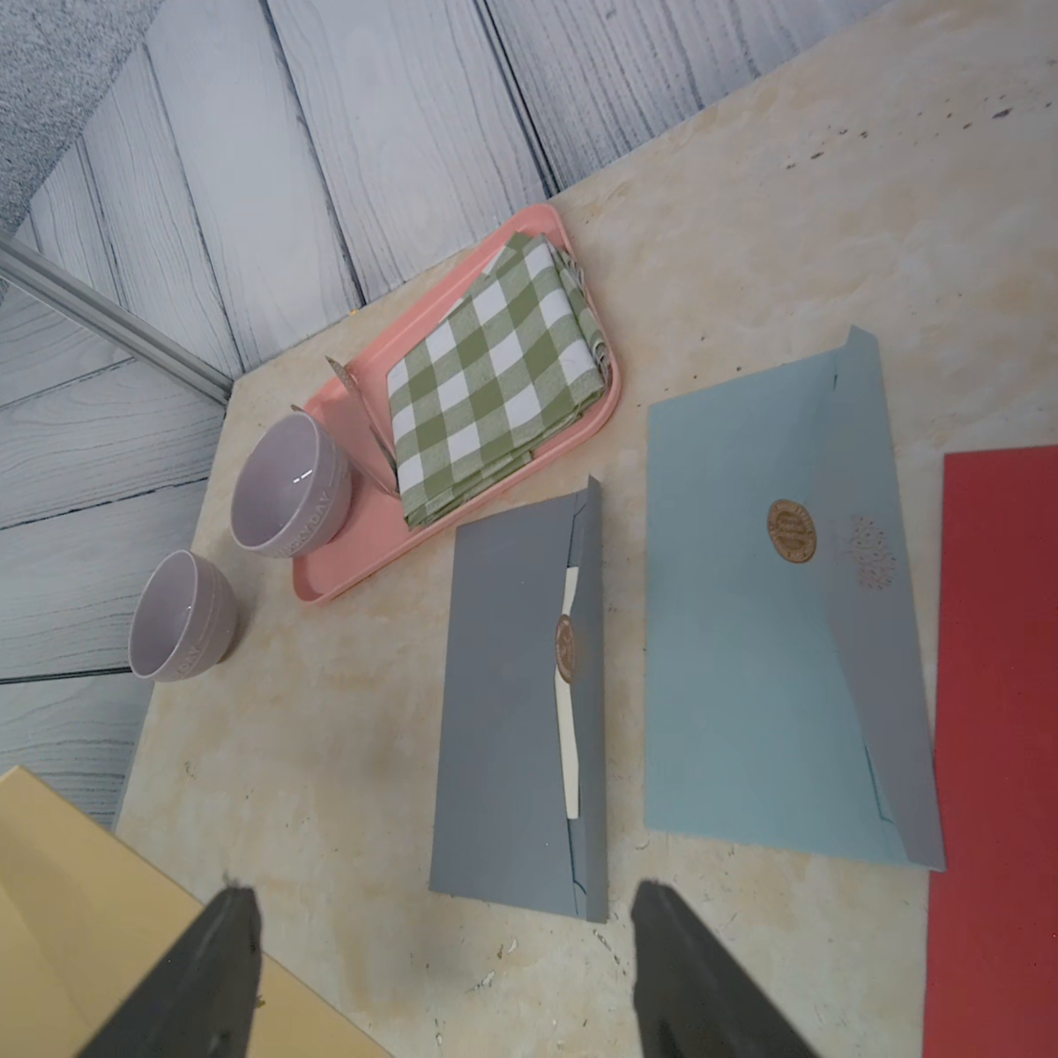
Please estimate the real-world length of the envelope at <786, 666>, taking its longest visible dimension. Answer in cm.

It measures roughly 21.5 cm.

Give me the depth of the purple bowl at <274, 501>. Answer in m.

0.506 m or so.

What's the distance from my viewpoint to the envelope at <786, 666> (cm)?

Roughly 26.3 cm.

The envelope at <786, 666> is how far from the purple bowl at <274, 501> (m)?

About 0.395 m.

